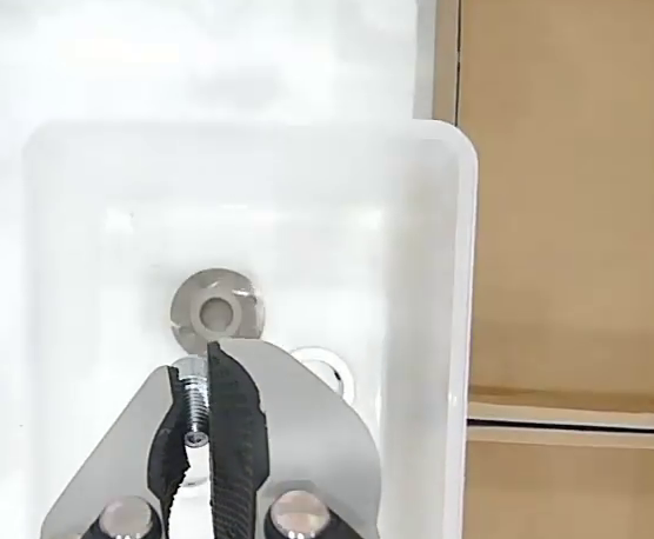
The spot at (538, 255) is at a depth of 363 millimeters.
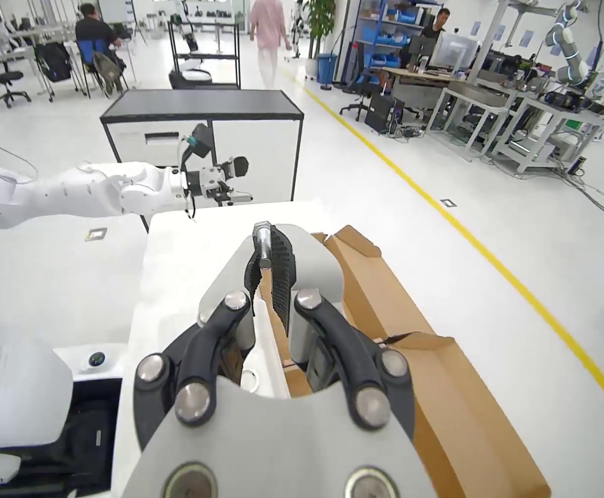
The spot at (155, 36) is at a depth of 4375 millimeters.
